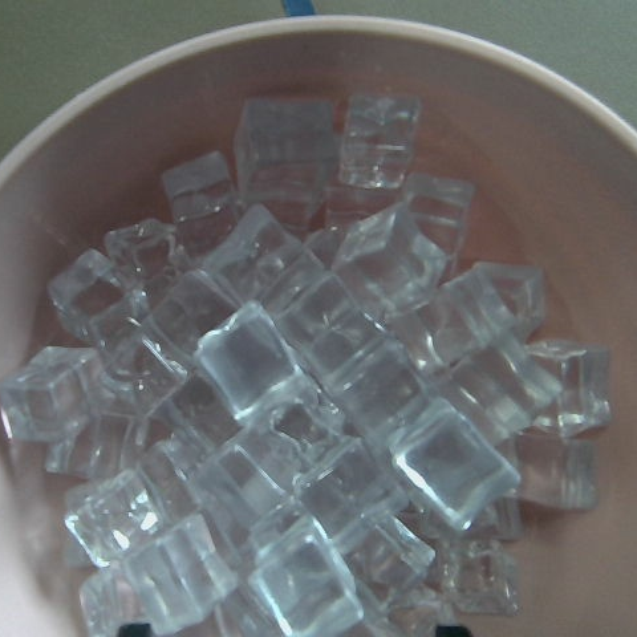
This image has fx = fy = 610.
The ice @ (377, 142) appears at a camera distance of 6.5in.
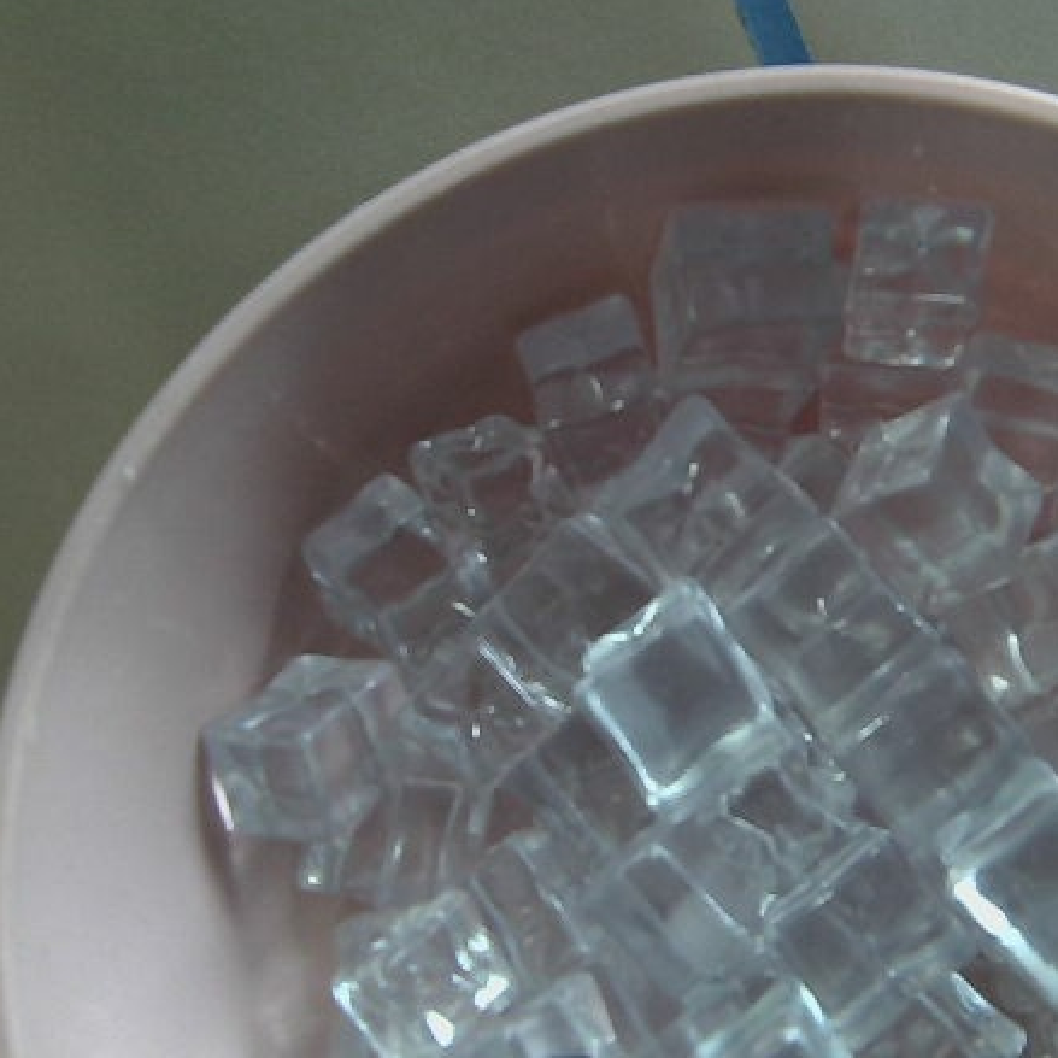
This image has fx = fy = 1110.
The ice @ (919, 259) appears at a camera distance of 6.3in.
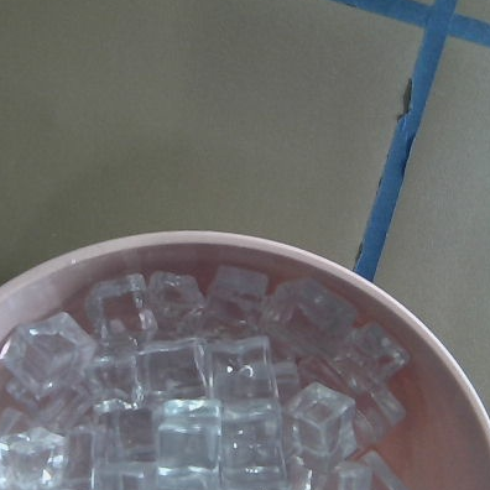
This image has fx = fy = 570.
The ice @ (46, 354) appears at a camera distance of 8.1in.
